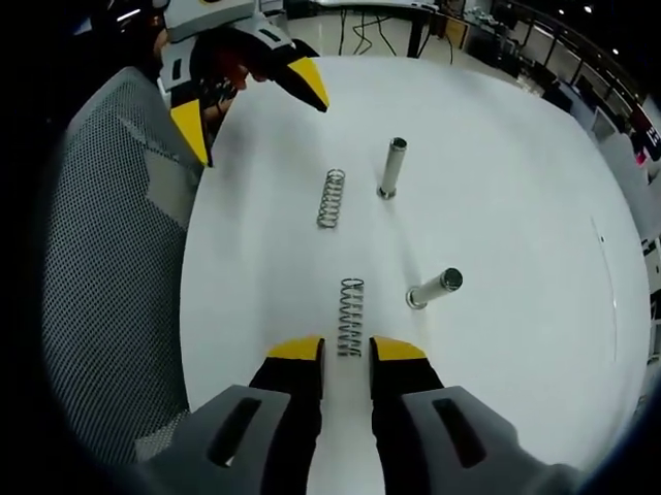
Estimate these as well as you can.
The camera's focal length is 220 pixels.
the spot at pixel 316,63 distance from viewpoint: 0.32 m
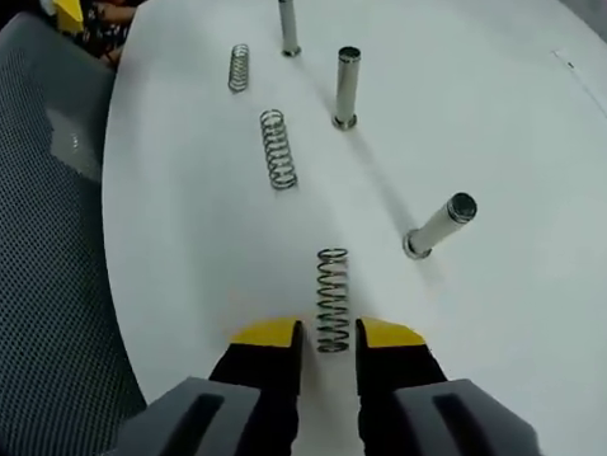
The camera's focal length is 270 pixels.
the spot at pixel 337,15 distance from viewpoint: 0.22 m
